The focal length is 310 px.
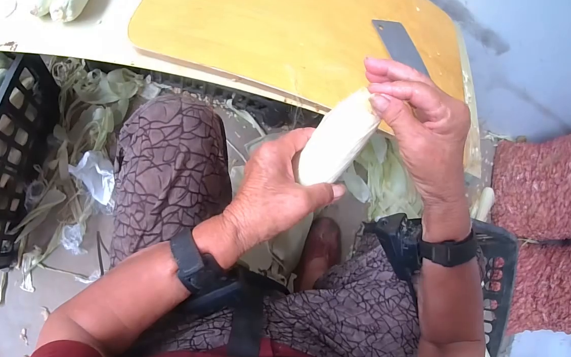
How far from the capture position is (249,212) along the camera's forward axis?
0.831 ft

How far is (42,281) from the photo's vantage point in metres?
0.478

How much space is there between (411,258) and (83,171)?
1.897ft

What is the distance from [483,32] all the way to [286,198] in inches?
29.33

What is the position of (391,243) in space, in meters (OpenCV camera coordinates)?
(0.105, 0.062, 0.288)

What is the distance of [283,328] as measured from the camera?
12.92 inches

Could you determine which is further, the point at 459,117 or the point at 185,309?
the point at 185,309

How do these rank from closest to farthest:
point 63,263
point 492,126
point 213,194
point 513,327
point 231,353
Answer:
point 231,353, point 213,194, point 63,263, point 513,327, point 492,126

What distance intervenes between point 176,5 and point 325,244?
0.533m

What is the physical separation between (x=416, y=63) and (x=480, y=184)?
26.00 inches

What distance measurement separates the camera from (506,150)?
0.905 m

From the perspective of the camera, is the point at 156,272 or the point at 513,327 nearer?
the point at 156,272

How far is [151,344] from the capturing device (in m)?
0.264

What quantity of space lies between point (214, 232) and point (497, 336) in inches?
29.27

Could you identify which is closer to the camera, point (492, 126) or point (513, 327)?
point (513, 327)

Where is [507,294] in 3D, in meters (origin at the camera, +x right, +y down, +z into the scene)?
(0.549, 0.270, 0.577)

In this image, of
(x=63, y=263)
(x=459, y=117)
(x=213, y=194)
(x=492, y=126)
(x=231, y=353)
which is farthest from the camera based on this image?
(x=492, y=126)

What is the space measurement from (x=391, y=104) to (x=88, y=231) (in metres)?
0.596

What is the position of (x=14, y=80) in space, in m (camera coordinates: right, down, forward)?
(-0.422, -0.166, 0.334)

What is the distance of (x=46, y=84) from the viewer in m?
0.472

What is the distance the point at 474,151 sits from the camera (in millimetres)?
538

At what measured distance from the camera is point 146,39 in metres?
0.334

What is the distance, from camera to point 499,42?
61.9 cm
